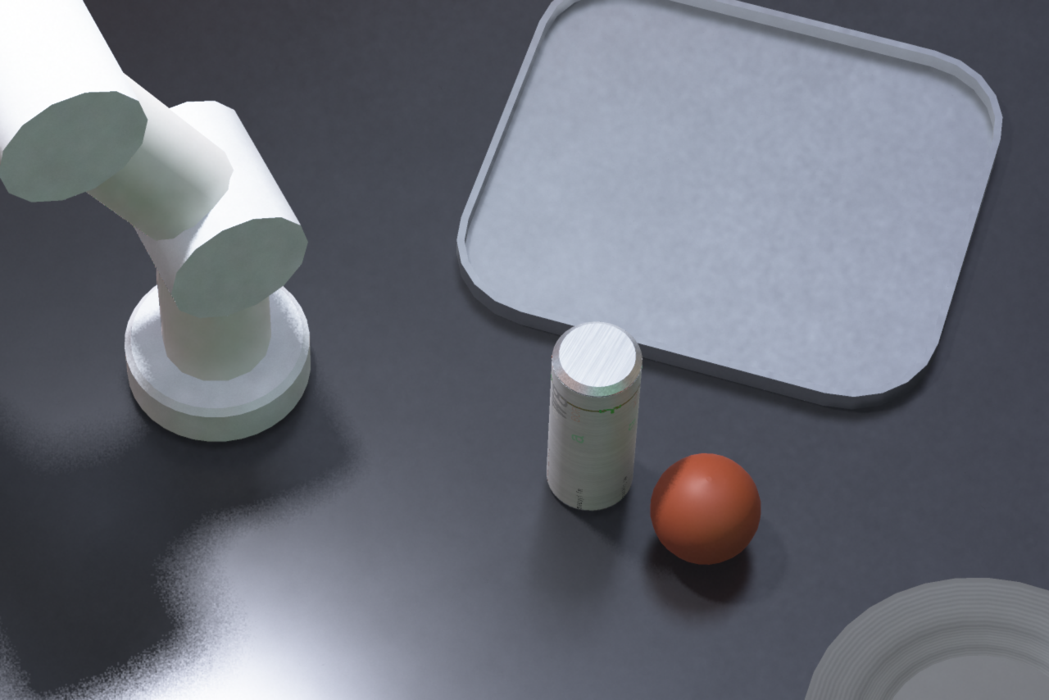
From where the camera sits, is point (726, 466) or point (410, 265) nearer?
point (726, 466)

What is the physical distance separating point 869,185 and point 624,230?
16.4 centimetres

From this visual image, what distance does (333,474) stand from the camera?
2.40 metres

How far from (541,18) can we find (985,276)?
0.34m

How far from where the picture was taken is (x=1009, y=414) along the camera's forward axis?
2.43 meters

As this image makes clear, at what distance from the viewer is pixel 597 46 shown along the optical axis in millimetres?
2588

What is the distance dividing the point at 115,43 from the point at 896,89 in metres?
0.52

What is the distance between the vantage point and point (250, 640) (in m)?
2.33

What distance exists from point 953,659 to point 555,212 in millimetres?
403

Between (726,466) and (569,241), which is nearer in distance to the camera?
(726,466)

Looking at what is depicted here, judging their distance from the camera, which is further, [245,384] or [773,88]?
[773,88]

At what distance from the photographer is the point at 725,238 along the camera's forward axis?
2502 mm

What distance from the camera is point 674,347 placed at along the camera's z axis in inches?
96.04

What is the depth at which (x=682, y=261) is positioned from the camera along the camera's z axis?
2.49 m

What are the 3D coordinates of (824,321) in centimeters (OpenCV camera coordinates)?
(19.0, -1.8, 246.7)

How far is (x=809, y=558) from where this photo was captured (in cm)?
237.1

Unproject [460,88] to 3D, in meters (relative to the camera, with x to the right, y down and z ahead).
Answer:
(-0.042, -0.172, 2.570)
